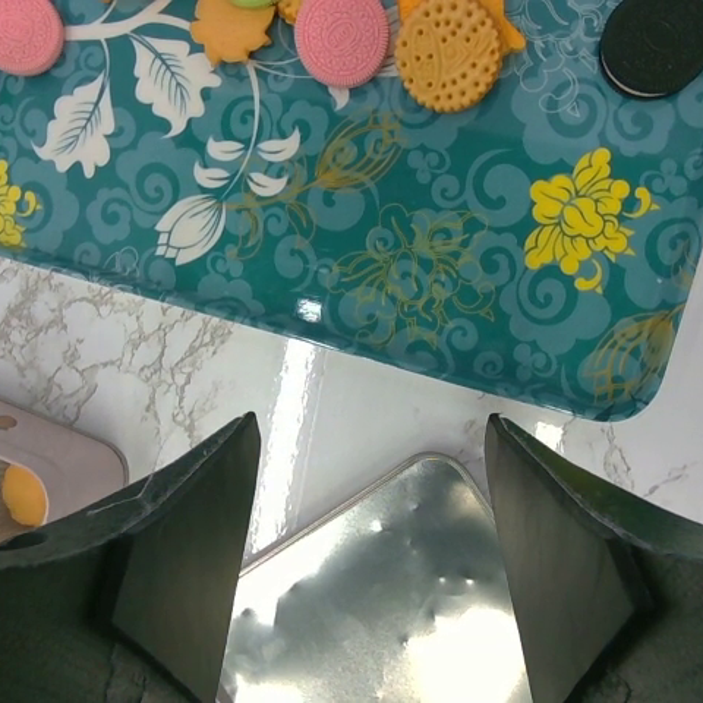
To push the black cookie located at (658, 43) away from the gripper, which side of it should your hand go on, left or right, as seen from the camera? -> left
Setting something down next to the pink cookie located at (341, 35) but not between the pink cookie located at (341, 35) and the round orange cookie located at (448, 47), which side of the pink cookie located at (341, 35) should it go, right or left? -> left
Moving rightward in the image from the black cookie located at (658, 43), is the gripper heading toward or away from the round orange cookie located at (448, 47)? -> away from
